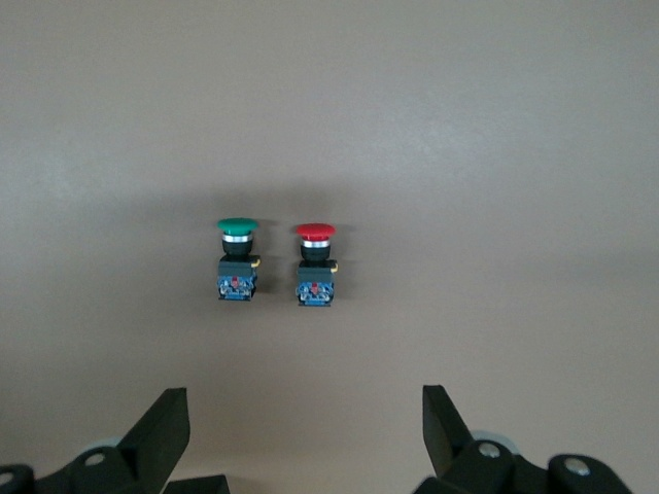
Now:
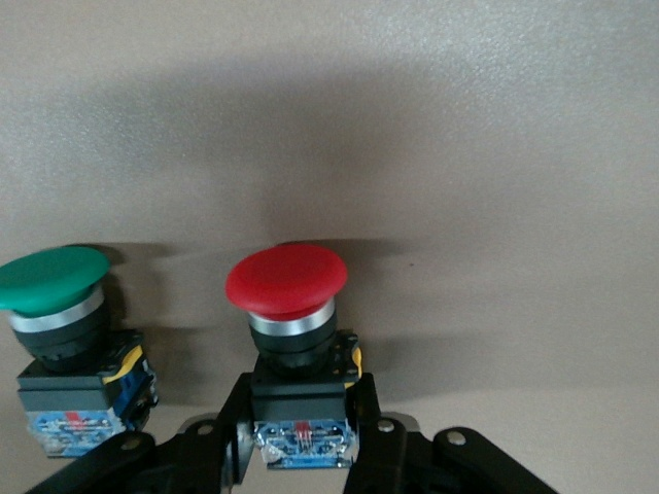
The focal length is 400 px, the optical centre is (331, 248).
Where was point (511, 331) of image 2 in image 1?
[396, 263]
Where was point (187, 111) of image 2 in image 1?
[292, 176]
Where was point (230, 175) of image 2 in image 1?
[302, 198]
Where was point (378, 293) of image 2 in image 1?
[349, 245]
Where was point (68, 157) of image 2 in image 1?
[247, 187]
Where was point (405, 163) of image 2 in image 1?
[361, 198]
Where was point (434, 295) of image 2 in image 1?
[369, 246]
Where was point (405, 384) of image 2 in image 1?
[357, 284]
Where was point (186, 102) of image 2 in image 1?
[292, 173]
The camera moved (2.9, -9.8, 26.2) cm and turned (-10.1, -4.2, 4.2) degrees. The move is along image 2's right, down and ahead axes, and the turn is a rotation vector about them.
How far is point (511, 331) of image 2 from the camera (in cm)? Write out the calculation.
In image 1: (396, 263)
Lens distortion: small
With the camera's turn undone = (396, 263) rotated by (10.1, 4.2, -4.2) degrees = (426, 186)
Disparity in y = 186 − 331 = -145 px
Pixels from centre = 186 − 248 = -62 px
Depth = (focal length × move down − pixels from centre × move ahead) ÷ disparity = (400 × (-9.8) − (-62) × 26.2) ÷ (-145) = (-3920 − (-1624.4)) ÷ (-145) = -2295.6 ÷ (-145) = 15.8 cm
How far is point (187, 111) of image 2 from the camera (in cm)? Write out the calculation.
In image 1: (292, 176)
Lens distortion: small
With the camera's turn undone = (292, 176) rotated by (10.1, 4.2, -4.2) degrees = (312, 103)
Disparity in x = 312 − 187 = 125 px
Pixels from centre = 312 − 331 = -19 px
Depth = (focal length × move right − pixels from centre × move ahead) ÷ disparity = (400 × 2.9 − (-19) × 26.2) ÷ 125 = (1160 − (-497.8)) ÷ 125 = 1657.8 ÷ 125 = 13.3 cm
